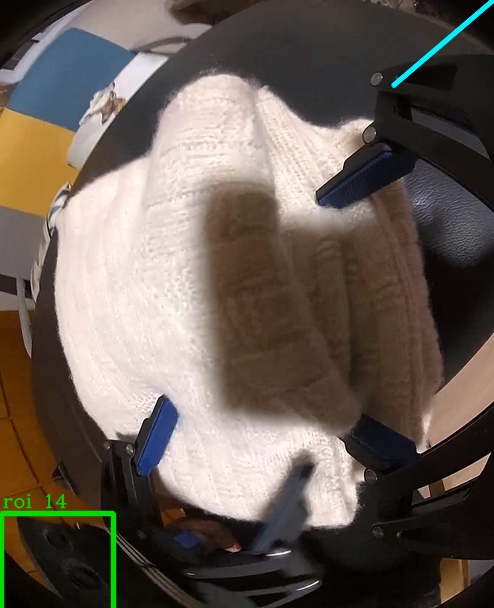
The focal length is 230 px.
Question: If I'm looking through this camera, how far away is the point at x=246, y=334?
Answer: It's roughly 9.3 centimeters from the lens.

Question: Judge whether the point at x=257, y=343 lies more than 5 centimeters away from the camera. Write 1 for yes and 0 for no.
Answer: 1

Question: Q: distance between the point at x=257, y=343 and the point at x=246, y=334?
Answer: roughly 0.6 centimeters

